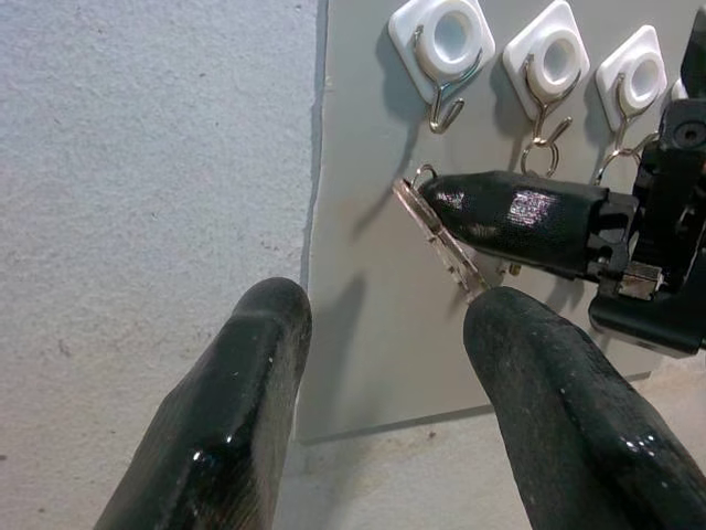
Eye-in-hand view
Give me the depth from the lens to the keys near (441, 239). 17.0 centimeters
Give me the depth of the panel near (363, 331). 22.5 centimeters
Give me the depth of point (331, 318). 21.5 centimeters
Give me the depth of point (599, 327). 14.4 centimeters
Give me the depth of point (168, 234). 17.5 centimeters
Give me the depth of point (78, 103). 15.0 centimeters
